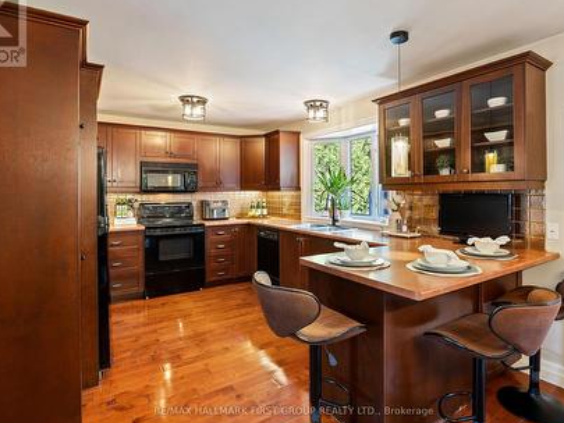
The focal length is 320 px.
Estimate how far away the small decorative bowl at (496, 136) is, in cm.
227.9
